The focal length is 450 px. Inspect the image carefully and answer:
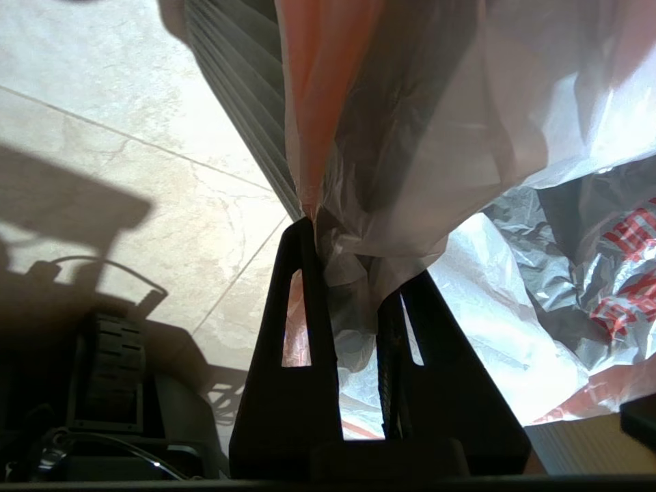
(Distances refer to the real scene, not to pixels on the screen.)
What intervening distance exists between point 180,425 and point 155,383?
7.1 centimetres

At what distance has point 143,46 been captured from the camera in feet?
1.124

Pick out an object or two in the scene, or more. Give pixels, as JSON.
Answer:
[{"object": "new bag", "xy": [583, 259]}]

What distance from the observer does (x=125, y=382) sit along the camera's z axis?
18.62 inches

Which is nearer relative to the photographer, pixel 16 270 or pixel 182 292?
pixel 16 270

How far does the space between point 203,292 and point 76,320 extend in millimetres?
162

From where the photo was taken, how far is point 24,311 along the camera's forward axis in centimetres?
50.5

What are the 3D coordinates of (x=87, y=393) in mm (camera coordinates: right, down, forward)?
(-251, 155, 444)

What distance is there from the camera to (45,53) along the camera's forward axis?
32.5 cm

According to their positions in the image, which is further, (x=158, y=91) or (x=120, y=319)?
(x=120, y=319)

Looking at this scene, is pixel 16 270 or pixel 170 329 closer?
pixel 16 270

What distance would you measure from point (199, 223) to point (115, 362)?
0.178m

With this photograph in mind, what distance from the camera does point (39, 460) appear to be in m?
0.336

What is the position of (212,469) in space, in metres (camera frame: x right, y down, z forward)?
(-0.127, 0.246, 0.474)

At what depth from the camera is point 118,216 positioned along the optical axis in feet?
1.474

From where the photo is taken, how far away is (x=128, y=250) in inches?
19.07

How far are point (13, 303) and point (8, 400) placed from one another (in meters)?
0.123

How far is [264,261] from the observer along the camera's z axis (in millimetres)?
561
